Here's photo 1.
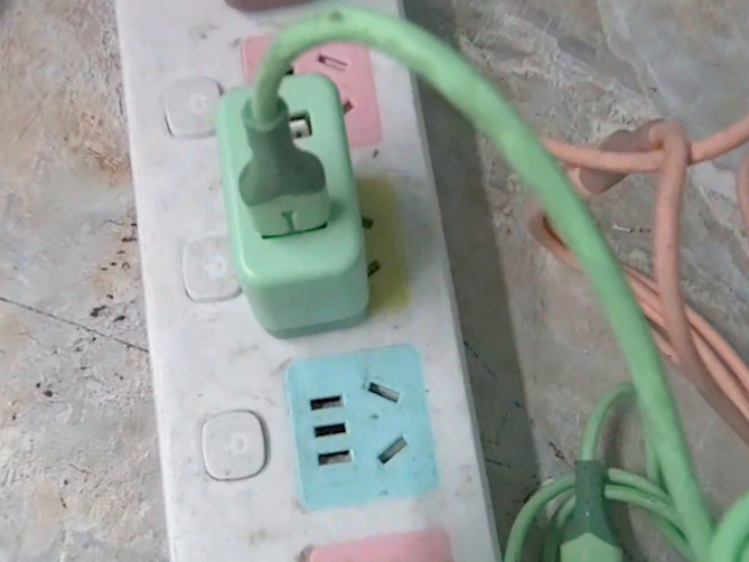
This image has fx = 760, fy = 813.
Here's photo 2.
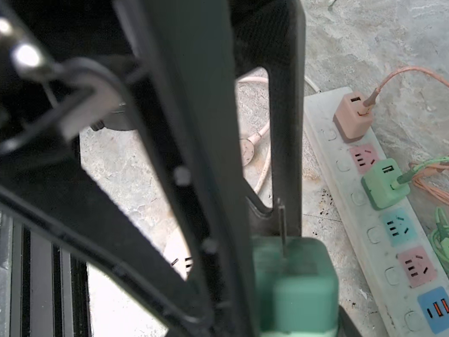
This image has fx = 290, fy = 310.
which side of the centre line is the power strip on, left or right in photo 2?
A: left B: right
B
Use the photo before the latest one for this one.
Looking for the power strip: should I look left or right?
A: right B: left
B
